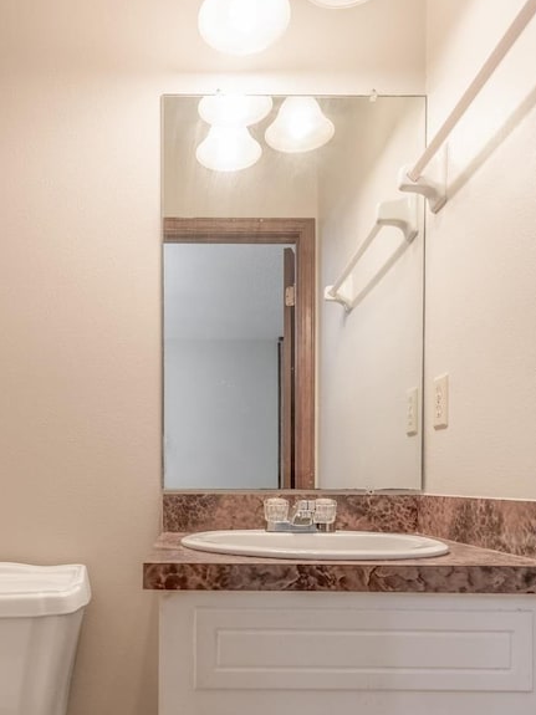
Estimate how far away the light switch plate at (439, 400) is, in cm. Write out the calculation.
Edge pixels: (440, 376), (439, 431)
Real size ~ 11.9 cm
Size in pixels = sqrt((440 - 439)**2 + (431 - 376)**2) = 55 px
Focal length ~ 630 px
Distance from the camera = focal length * real size / size in pixels = 630 * 11.9 / 55 = 136.3 cm
